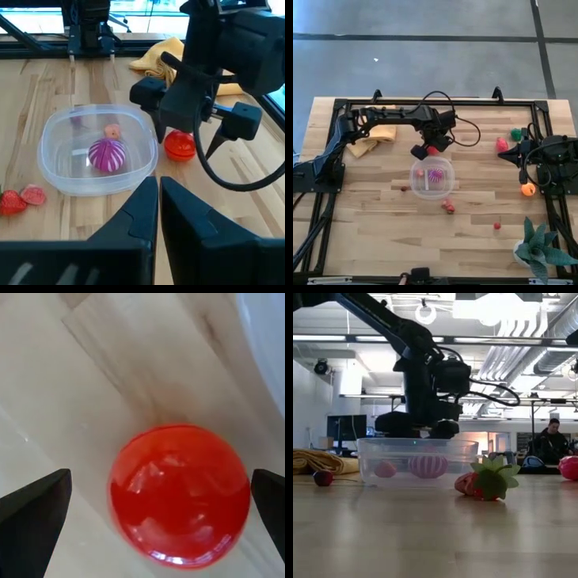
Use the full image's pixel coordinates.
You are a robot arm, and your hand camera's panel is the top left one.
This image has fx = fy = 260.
How far ahead of the fingertips, along the approach axis, is the strawberry at <5, 201>?
=> About 18.8 cm.
From the gripper's perspective, how far above or below its aim is the strawberry at <5, 201>?
=> 13.1 cm down.
The strawberry at <5, 201> is to the right of the end effector, true?
=> No.
